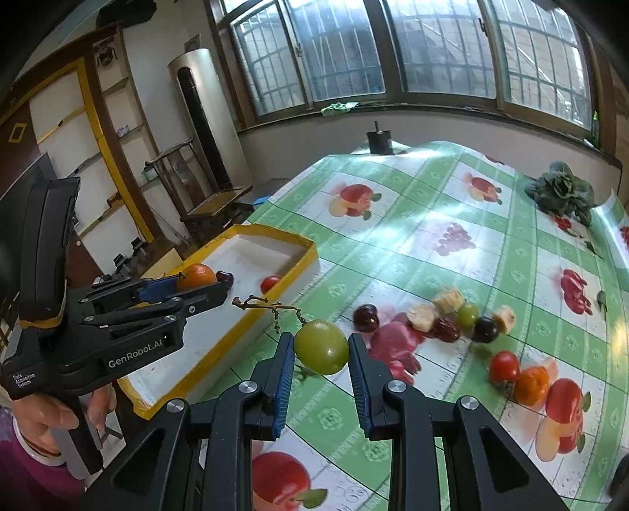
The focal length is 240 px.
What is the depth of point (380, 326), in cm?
24.8
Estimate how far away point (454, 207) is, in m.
0.38
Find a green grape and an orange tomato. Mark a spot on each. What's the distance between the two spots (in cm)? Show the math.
Green grape: pixel (322, 348), depth ≈ 10.8 cm
Orange tomato: pixel (197, 275), depth ≈ 17.3 cm
Offset across the image ≈ 10.1 cm
Depth offset = 17.3 - 10.8 = 6.5 cm
Total distance = √(offset across the image² + depth offset²) = √(10.1² + 6.5²) = 12.0 cm
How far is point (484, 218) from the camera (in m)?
0.34
